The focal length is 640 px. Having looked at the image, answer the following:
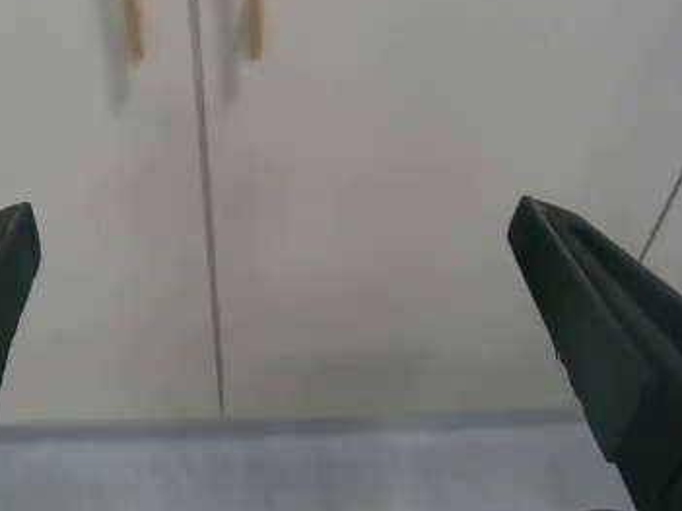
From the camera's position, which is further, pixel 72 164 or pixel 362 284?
pixel 362 284

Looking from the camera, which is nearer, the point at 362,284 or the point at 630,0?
the point at 630,0

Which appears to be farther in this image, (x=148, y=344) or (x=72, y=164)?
(x=148, y=344)

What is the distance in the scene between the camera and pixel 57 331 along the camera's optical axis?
61.9cm

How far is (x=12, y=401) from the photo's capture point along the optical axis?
0.686 m

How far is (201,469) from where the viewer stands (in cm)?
84.9

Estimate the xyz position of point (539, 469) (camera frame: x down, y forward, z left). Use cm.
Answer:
(28.6, 89.9, -25.9)

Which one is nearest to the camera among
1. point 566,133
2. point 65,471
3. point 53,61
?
point 53,61

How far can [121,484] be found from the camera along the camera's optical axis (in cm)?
81.8

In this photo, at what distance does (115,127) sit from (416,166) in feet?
0.832

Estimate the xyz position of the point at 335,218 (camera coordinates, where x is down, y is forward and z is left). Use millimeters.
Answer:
(-34, 579, 8)

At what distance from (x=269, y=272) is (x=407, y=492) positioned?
1.355 ft

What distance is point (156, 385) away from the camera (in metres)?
0.705

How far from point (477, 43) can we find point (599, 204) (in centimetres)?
21.7

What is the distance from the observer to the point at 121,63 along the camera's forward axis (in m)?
0.445

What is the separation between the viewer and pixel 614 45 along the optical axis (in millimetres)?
511

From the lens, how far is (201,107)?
0.481 meters

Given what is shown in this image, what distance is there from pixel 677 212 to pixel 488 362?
248mm

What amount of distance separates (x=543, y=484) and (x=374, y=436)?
0.224 m

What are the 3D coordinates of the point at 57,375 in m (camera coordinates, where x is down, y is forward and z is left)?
(0.136, 0.667, 0.318)

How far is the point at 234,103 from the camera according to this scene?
19.07 inches

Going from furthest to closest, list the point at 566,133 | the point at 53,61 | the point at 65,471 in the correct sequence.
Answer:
the point at 65,471 → the point at 566,133 → the point at 53,61

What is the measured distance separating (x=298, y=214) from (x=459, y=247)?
0.535 feet
